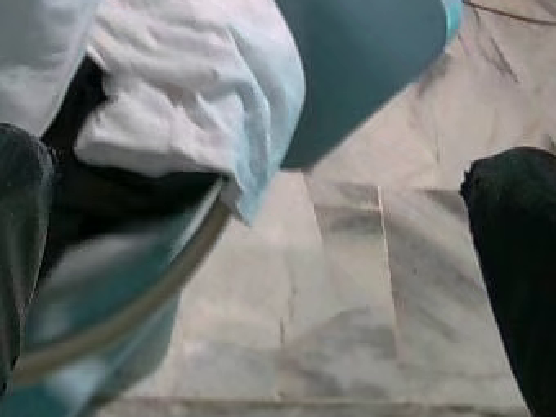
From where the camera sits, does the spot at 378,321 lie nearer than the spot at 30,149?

nope

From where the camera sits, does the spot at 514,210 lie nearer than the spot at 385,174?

yep

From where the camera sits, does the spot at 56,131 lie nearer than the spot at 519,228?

nope

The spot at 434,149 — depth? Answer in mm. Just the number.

1274

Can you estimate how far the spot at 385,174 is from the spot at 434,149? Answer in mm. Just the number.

137

